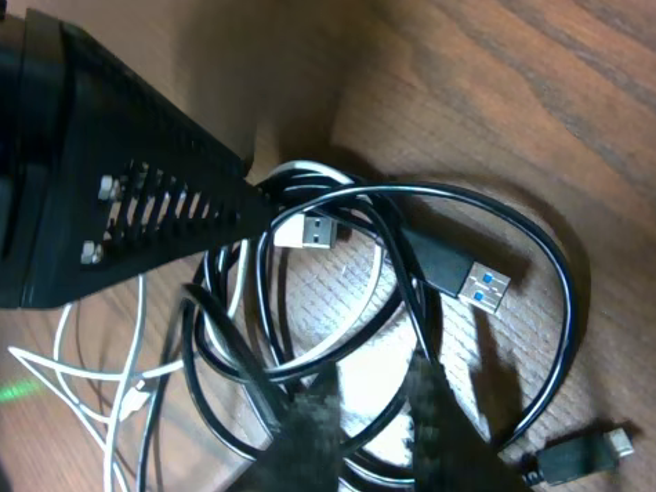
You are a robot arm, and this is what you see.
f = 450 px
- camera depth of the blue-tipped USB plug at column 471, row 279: 5.4 inches
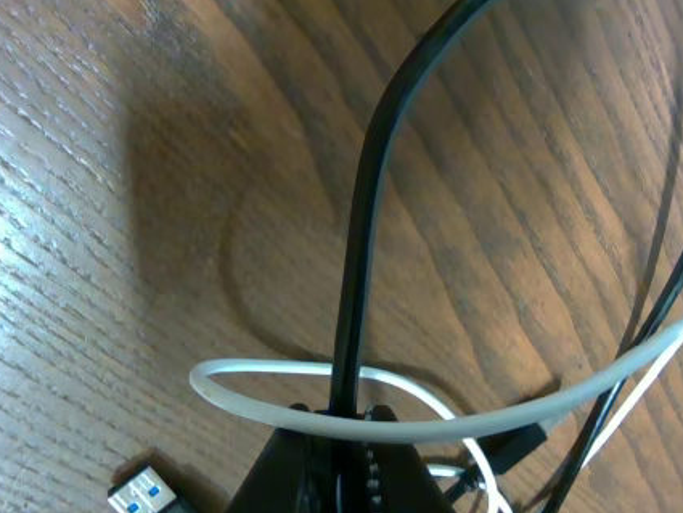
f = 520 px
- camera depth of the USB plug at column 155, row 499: 5.4 inches
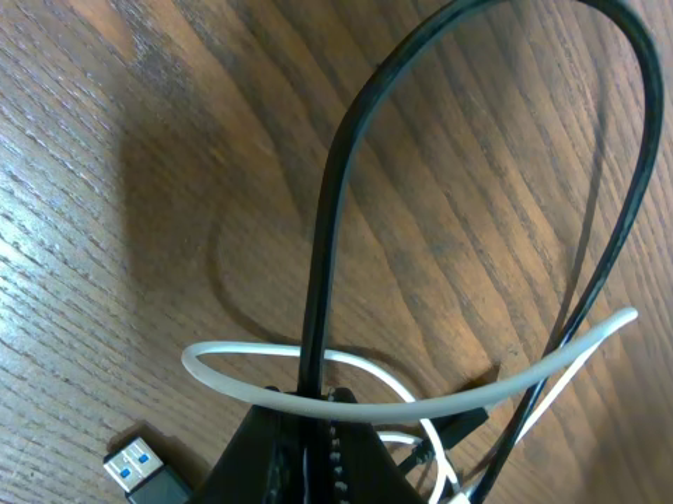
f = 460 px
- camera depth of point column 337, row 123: 5.1 inches
